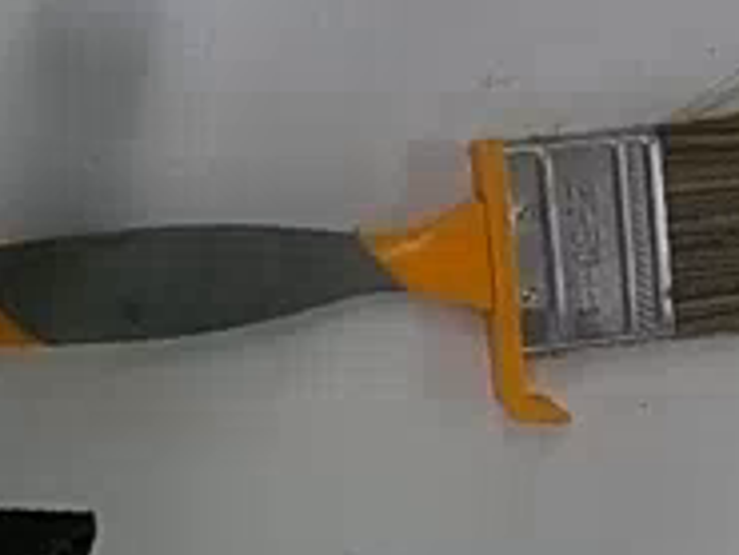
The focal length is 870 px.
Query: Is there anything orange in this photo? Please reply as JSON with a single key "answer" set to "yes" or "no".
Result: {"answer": "yes"}
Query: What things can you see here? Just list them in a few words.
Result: paintbrush, dark object in the corner, pale surface
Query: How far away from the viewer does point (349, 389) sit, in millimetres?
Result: about 204 mm
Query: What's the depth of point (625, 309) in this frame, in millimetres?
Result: about 191 mm
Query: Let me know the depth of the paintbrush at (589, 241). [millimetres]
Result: about 189 mm
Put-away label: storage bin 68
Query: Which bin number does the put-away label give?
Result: bin 68
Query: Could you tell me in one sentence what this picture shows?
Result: A paintbrush with a grey and orange handle, a silver metal band and brownish bristles lies on a pale surface, with a dark object at the lower left corner.
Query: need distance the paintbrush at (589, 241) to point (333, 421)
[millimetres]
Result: about 72 mm
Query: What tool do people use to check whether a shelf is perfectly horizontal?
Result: a spirit level
